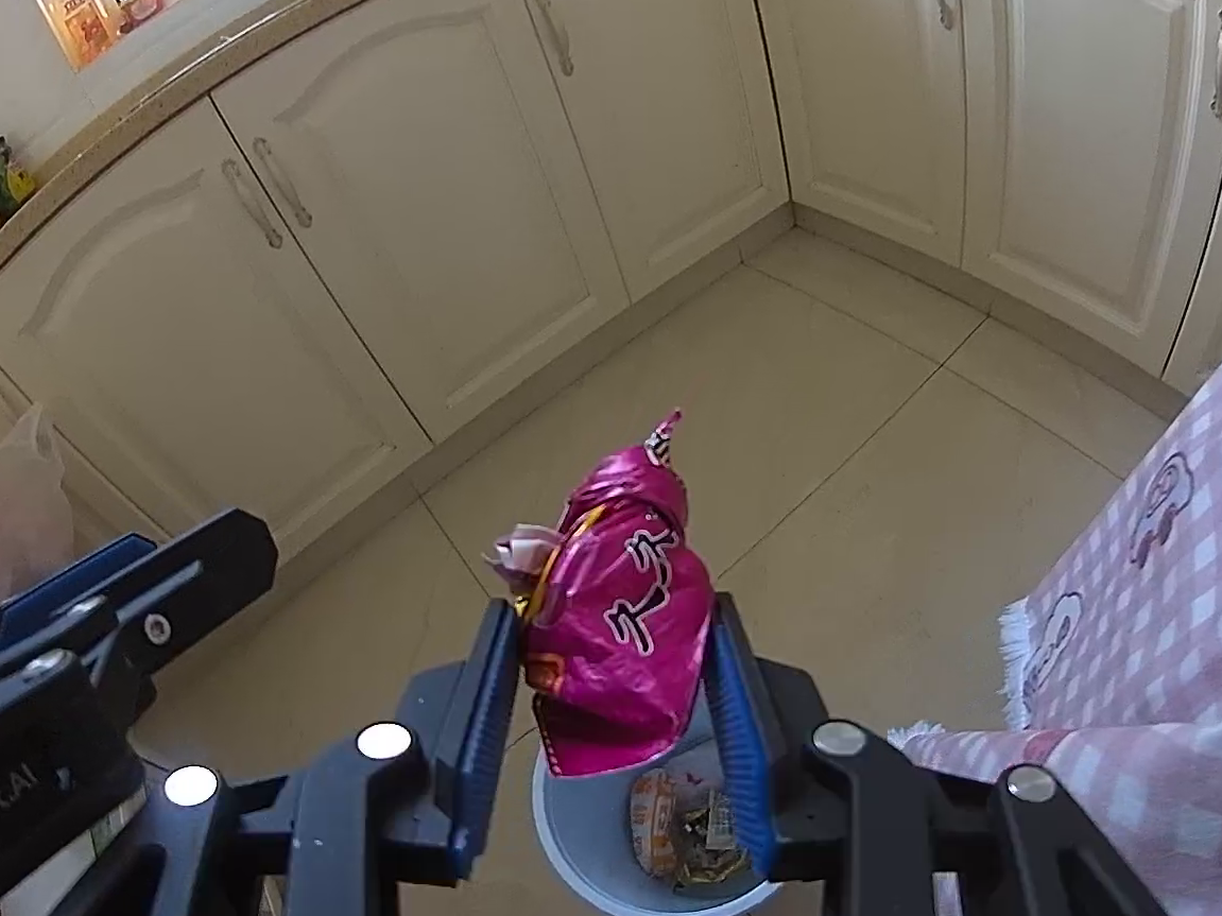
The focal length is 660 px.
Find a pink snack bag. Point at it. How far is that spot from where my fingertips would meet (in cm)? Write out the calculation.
Where the fingertips would meet: pixel (611, 633), depth ≈ 12.9 cm
Pink snack bag: pixel (619, 602), depth ≈ 11.1 cm
Forward = object depth - fingertip depth = 11.1 - 12.9 = -1.8 cm
Right of the fingertips ≈ 0.1 cm
Down from the fingertips ≈ -1.1 cm
Distance = sqrt(forward^2 + right^2 + down^2) = sqrt((-1.8)^2 + 0.1^2 + (-1.1)^2) = 2.1 cm
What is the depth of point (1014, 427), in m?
0.88
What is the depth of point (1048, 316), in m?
0.90
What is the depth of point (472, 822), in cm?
7.2
